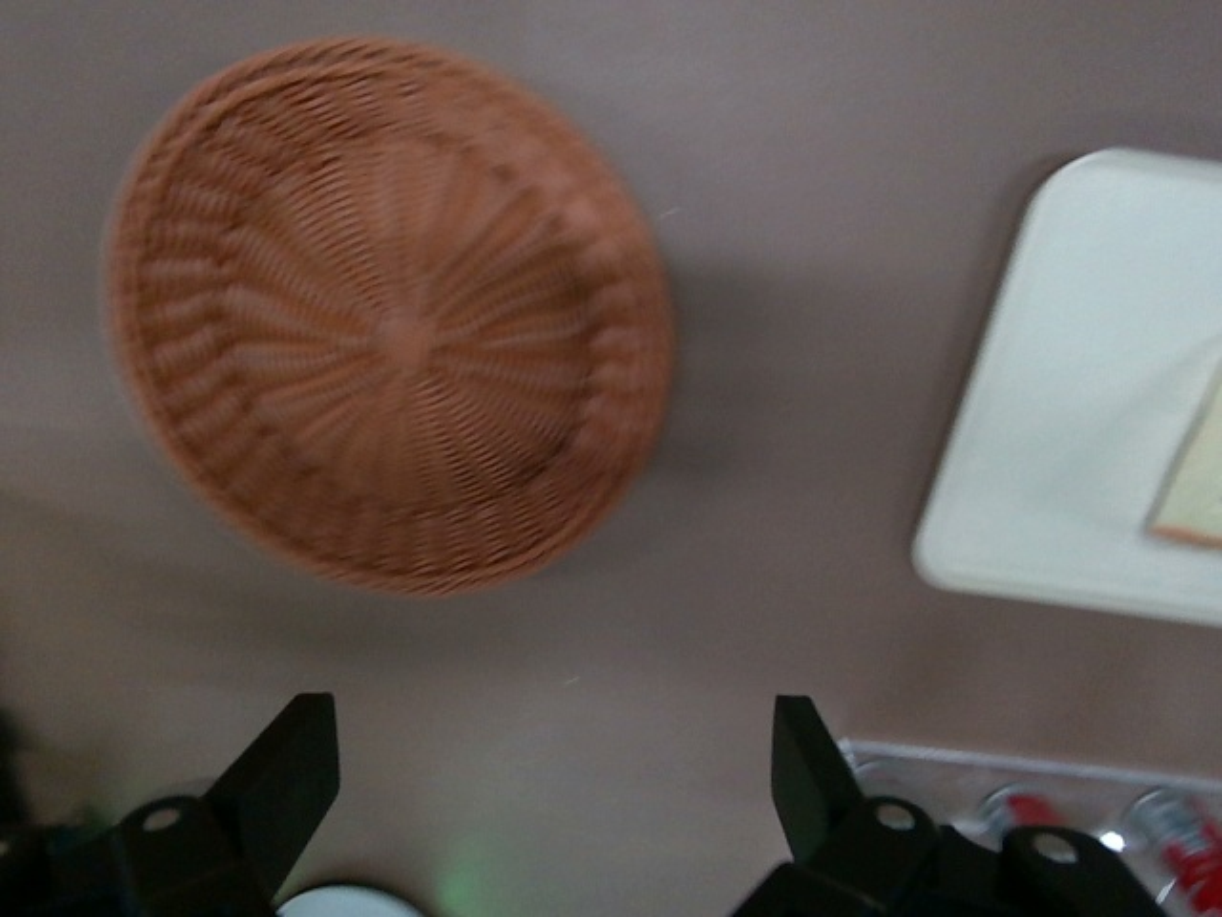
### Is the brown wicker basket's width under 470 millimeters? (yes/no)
Yes.

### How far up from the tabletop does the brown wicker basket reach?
55 millimeters.

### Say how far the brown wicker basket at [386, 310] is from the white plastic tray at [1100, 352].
413 millimeters.

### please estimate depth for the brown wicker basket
423 millimeters.

